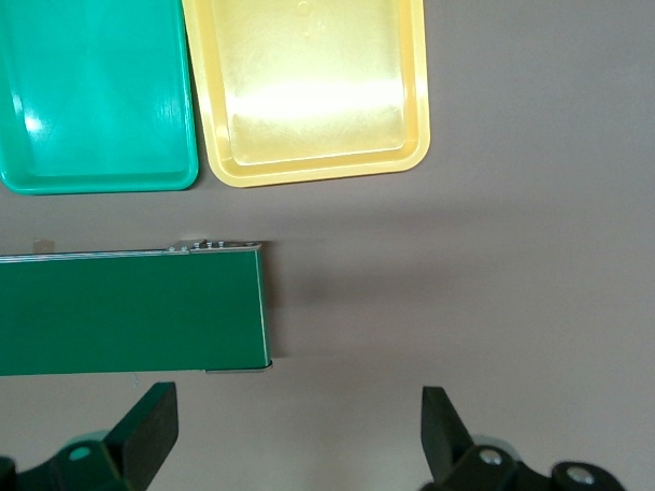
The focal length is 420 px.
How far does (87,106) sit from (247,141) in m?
0.20

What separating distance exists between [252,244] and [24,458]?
0.50 m

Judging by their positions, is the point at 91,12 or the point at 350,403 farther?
the point at 350,403

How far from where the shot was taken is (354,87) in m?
0.50

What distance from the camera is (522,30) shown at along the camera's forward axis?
0.48 meters

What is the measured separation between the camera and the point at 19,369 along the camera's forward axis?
0.52 m

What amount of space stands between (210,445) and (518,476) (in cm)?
61.9

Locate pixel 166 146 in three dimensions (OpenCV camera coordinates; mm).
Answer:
(-203, -125, 523)

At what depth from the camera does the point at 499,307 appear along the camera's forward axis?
55.6 cm

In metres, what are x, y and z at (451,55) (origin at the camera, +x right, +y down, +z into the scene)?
(0.146, -0.225, 0.487)

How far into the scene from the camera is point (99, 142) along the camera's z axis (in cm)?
52.5

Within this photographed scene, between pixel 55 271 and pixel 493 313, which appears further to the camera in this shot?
pixel 493 313

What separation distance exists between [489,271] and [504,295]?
4.1 cm

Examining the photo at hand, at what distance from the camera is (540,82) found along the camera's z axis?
0.49 meters

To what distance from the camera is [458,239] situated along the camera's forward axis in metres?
0.54

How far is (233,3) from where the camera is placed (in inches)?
19.04

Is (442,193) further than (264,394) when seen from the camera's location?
No

